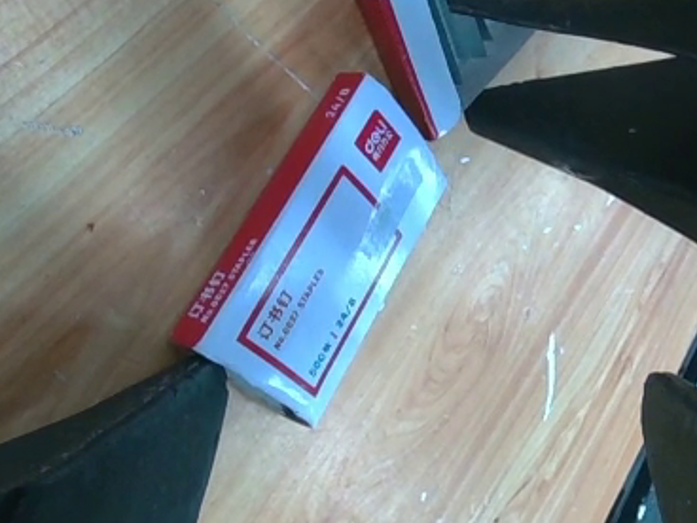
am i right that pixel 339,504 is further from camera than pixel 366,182 yes
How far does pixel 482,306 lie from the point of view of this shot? approx. 225 mm
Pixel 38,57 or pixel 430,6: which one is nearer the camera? pixel 38,57
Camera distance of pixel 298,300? approx. 153 mm
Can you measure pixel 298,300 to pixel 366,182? approx. 30 mm
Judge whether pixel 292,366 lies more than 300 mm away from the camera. no
